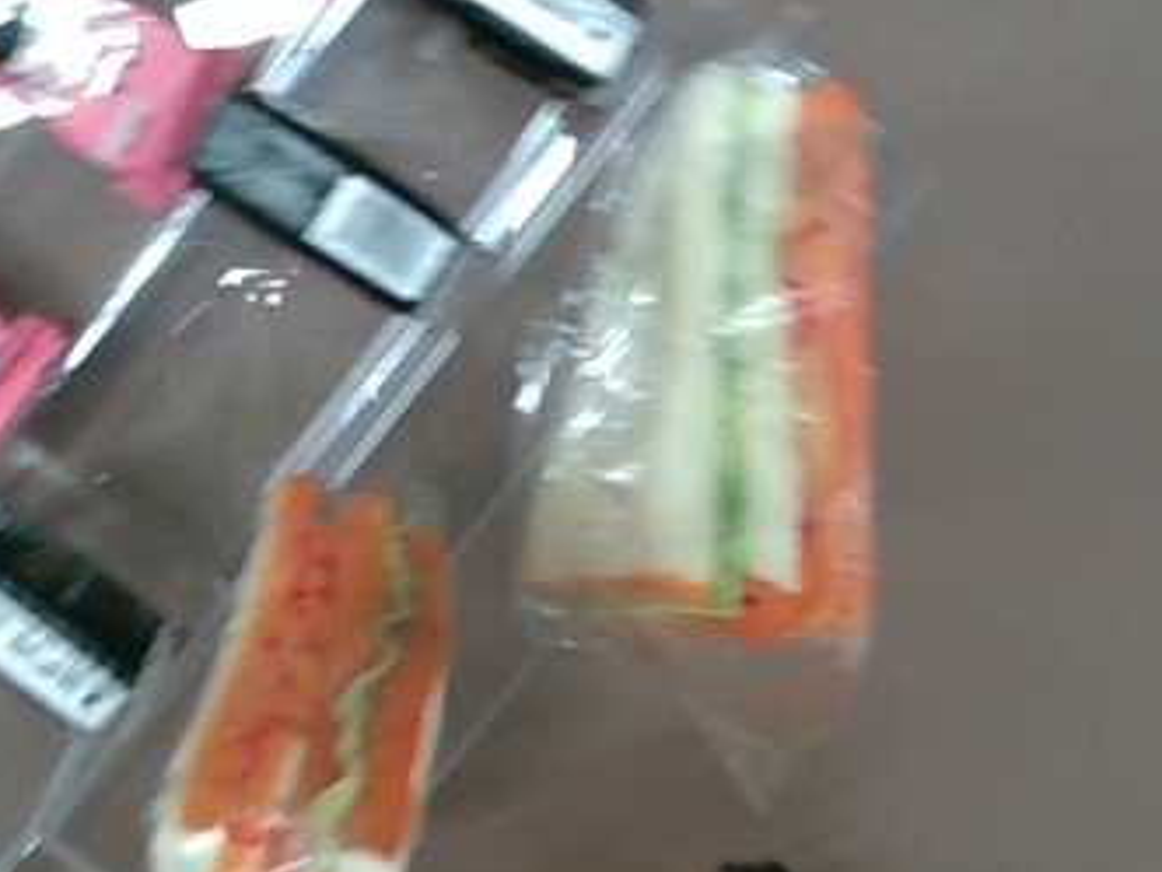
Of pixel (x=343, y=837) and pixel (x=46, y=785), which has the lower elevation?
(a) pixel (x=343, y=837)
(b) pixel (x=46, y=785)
(b)
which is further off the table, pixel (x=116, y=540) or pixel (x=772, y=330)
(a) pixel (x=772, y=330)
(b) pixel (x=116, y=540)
(a)
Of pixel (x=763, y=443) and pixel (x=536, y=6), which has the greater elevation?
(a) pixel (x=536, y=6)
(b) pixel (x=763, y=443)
(b)
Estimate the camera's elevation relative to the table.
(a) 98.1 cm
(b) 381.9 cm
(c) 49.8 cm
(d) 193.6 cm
(c)
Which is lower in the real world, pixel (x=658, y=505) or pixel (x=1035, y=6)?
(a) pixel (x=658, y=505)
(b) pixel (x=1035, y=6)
(b)
